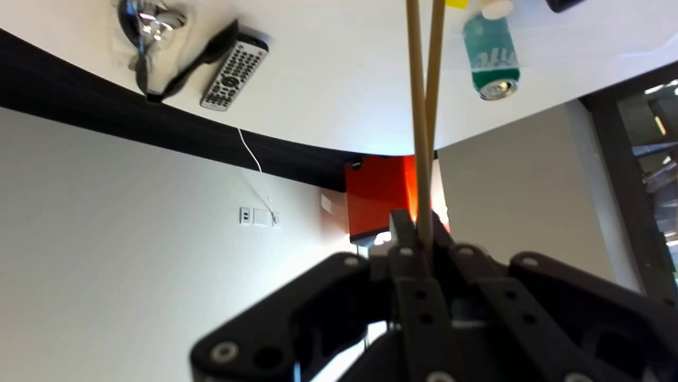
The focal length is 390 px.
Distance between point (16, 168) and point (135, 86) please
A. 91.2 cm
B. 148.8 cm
B
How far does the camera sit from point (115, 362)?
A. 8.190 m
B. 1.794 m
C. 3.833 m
B
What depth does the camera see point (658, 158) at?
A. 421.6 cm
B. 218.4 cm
B
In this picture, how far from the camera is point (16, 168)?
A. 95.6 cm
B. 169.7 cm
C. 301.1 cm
B
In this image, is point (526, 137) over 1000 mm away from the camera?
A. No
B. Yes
B
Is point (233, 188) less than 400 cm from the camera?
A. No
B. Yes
B
